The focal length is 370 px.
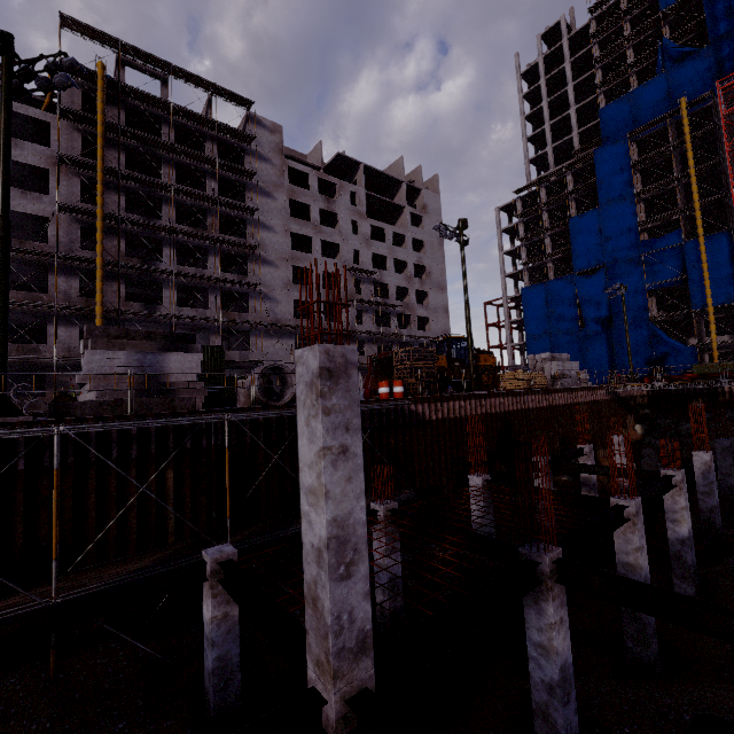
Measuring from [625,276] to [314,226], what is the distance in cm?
3997

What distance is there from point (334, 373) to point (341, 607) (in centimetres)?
277

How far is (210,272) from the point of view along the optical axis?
36438 millimetres

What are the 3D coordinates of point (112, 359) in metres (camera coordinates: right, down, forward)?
(-9.53, -0.28, 13.77)

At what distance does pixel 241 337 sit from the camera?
41.5m

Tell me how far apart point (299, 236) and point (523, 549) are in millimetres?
43941

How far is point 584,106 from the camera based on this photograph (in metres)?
57.3

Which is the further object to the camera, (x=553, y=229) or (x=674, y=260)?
(x=553, y=229)

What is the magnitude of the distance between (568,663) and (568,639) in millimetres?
426

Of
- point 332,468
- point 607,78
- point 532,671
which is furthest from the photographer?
point 607,78

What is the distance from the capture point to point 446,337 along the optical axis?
87.7 feet

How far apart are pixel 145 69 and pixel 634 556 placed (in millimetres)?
47823

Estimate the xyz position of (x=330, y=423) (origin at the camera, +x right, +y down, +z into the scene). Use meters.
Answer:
(-0.44, 0.69, 4.48)

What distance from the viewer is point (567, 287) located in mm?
52719

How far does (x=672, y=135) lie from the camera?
44656mm

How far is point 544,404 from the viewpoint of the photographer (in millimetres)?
26859

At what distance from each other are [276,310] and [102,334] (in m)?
26.8

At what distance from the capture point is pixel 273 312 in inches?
1581

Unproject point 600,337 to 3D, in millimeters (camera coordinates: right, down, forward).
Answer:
(31360, -3930, 49312)

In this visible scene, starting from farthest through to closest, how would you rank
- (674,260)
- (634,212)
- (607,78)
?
(607,78) → (634,212) → (674,260)

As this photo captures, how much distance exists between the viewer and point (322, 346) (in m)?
4.52

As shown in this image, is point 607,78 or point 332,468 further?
point 607,78
